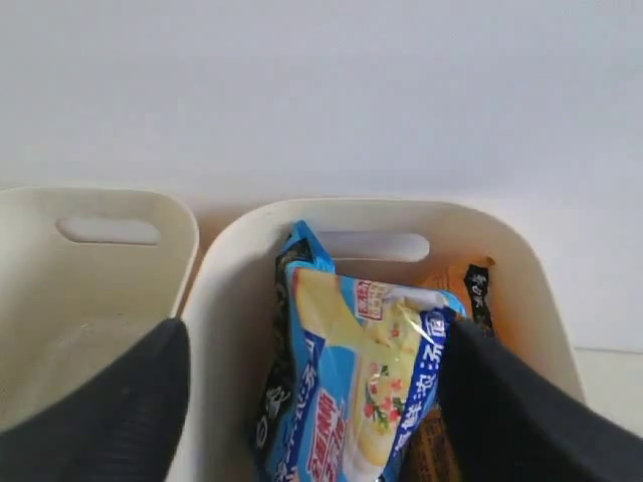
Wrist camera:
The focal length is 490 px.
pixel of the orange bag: 442,273
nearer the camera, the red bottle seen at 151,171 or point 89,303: not in frame
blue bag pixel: 352,382
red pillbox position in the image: can't see any red pillbox
